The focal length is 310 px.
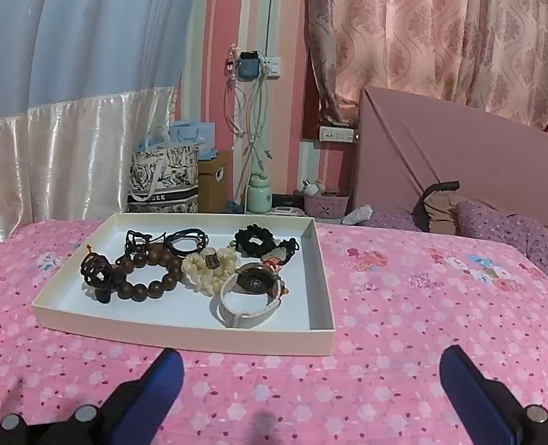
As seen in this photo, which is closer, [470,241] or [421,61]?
[470,241]

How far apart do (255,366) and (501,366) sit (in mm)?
251

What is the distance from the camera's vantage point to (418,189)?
4.112 ft

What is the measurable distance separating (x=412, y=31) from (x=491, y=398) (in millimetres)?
1443

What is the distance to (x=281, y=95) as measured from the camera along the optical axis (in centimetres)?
127.0

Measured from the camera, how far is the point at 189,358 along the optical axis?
0.873 ft

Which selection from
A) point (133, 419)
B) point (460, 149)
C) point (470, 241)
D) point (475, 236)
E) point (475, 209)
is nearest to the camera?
point (133, 419)

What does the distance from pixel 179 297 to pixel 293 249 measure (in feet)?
0.54

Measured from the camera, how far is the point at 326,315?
29.5 cm

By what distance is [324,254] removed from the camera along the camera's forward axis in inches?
17.29

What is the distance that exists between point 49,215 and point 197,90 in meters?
0.87

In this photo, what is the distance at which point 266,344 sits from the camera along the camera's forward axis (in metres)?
0.27

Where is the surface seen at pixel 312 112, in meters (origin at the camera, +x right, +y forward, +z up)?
(0.158, 1.296, 0.481)

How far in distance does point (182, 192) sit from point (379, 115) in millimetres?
827

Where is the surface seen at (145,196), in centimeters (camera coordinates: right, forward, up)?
(-41.7, 95.2, 9.2)

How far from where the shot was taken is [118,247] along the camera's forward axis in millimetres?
445

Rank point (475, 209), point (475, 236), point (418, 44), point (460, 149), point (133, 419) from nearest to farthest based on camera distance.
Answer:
1. point (133, 419)
2. point (475, 236)
3. point (475, 209)
4. point (418, 44)
5. point (460, 149)

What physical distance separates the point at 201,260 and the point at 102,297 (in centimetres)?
13.4

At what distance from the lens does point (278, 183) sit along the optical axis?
1424 millimetres

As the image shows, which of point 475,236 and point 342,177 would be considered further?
point 342,177

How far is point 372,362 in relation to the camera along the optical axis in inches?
10.42

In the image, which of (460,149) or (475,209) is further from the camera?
(460,149)

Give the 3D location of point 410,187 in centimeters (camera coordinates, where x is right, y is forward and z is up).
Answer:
(58.0, 125.3, 15.9)
